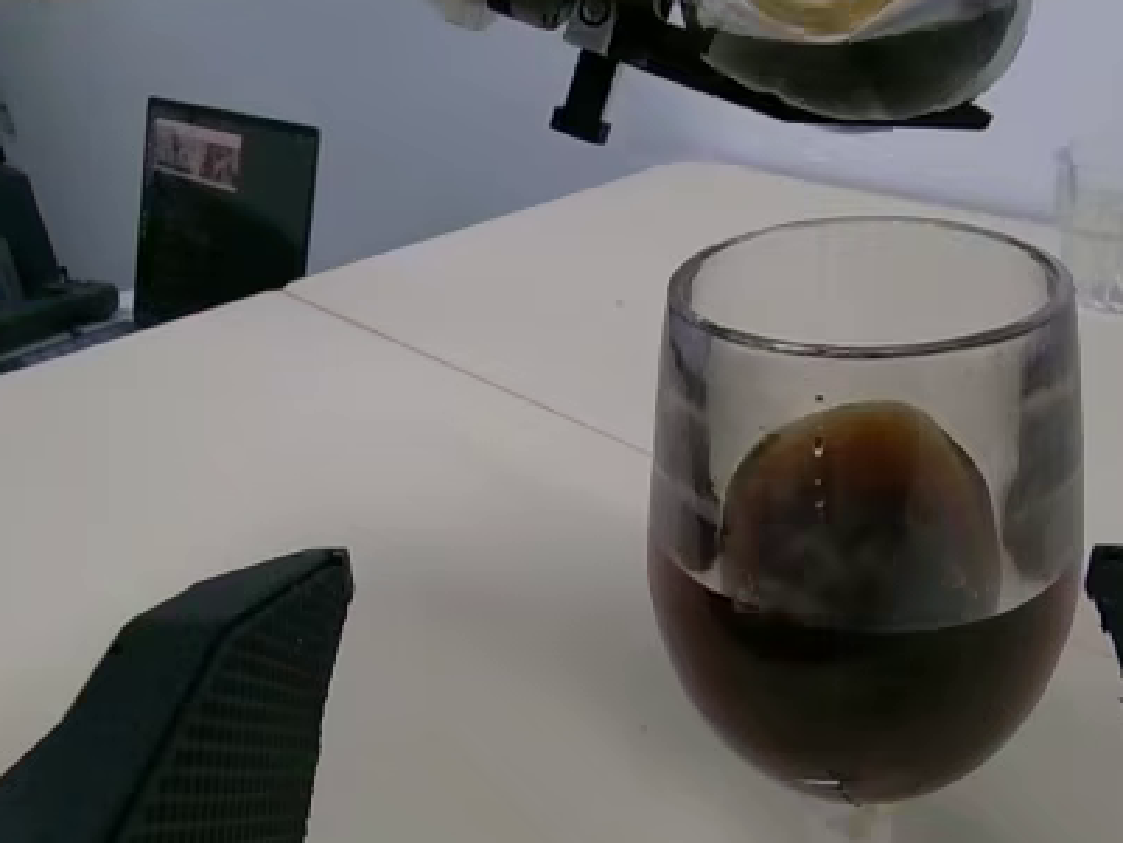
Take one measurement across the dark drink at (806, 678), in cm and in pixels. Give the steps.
Actual span ≈ 6.0 cm
Opposite edges: (675, 674), (1044, 686)
Apparent span = √((1044 - 675)² + (686 - 674)²) = 369 px
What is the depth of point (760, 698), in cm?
17.3
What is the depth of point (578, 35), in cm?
21.1
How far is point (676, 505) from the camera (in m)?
0.175
